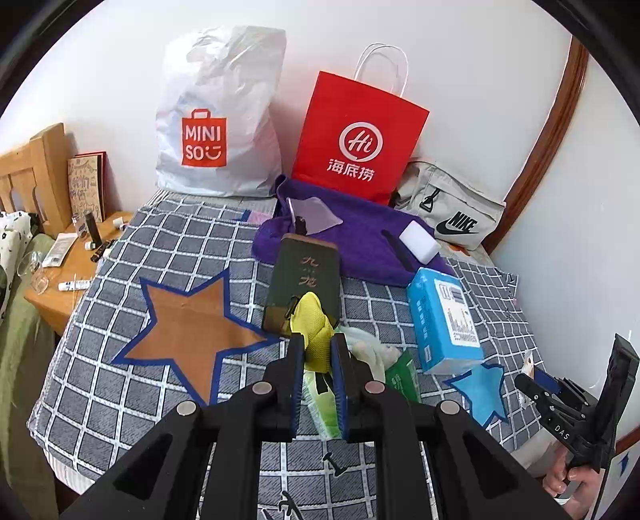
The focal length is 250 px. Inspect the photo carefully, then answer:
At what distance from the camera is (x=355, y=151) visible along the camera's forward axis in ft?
1.423

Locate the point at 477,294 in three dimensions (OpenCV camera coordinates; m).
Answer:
(0.368, 0.037, 0.474)

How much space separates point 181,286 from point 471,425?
0.324 meters

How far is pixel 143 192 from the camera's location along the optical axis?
1.824 feet

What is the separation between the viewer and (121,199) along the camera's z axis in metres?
0.556

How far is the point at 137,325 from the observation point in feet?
0.757

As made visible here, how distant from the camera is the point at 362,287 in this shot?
38.0cm

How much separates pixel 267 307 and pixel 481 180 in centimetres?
74.3

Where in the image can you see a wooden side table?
[76, 272]

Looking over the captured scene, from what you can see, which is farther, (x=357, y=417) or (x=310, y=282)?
(x=310, y=282)

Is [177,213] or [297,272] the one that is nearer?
[297,272]

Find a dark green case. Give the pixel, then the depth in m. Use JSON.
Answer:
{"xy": [306, 276], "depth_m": 0.277}

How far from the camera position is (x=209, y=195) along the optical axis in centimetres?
41.8

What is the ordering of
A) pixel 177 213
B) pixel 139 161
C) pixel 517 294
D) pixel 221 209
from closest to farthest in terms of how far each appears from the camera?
pixel 177 213 → pixel 221 209 → pixel 139 161 → pixel 517 294

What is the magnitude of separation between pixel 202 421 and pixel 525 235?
92.2cm

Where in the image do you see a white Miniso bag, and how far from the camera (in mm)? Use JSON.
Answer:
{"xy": [212, 120], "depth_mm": 292}

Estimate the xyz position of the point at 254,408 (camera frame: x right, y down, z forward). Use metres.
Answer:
(-0.019, 0.041, 0.068)

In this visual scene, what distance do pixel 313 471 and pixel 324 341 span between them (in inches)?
6.75

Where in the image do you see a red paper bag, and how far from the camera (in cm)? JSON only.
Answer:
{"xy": [356, 132], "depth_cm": 40.3}

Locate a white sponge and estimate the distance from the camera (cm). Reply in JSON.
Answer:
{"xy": [420, 240], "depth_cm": 45.1}

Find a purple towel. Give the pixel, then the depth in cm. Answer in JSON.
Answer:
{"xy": [352, 240], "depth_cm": 44.5}

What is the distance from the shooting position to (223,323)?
27.4 cm

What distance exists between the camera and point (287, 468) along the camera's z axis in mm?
186
